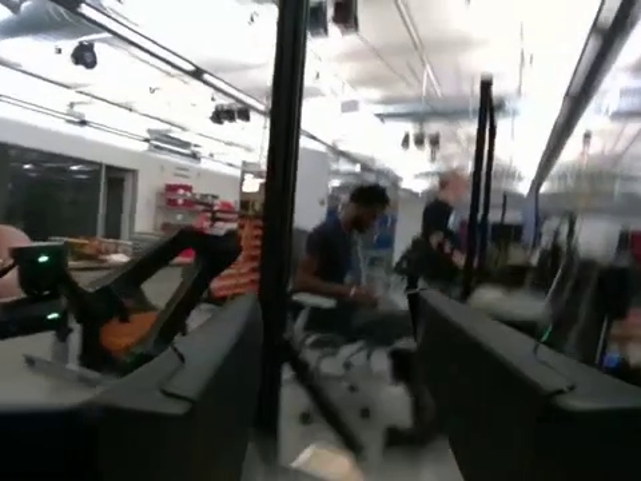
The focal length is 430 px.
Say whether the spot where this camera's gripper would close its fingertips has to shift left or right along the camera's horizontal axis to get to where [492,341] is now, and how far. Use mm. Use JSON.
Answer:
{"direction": "right", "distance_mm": 25}

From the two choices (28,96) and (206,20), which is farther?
(28,96)

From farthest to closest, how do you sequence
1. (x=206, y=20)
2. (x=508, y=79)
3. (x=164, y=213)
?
1. (x=164, y=213)
2. (x=508, y=79)
3. (x=206, y=20)

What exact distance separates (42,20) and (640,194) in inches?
203.99

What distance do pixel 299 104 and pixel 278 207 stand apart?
14.8 centimetres

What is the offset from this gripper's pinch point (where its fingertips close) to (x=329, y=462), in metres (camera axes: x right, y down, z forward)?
(0.009, 0.335, 0.576)

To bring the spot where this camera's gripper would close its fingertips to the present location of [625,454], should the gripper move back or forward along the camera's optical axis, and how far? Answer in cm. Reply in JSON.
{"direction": "back", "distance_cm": 6.3}

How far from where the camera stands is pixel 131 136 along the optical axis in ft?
15.790

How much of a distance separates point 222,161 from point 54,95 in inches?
74.85

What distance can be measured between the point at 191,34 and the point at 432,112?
9.080 ft

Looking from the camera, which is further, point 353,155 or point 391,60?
point 353,155

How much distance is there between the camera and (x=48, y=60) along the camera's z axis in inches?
163.42

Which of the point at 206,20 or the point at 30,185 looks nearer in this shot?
the point at 206,20

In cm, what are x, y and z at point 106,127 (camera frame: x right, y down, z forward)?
(-239.1, -125.9, 467.3)

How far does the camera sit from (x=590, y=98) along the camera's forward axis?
371.2 centimetres

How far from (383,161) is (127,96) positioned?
2988 mm

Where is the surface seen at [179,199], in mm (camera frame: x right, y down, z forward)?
(-1662, -480, 5005)

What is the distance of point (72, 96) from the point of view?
4444 mm

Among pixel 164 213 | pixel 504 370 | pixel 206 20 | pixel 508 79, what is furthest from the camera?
pixel 164 213

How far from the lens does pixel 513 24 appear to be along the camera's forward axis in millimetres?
3334

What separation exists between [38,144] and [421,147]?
4154mm

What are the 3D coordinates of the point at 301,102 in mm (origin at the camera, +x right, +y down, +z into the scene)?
(-28, -195, 607)

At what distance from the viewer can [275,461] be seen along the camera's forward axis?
610mm

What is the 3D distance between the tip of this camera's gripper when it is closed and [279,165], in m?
0.504

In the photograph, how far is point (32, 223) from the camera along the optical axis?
4.335m

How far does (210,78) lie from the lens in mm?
4222

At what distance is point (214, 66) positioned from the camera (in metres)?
4.131
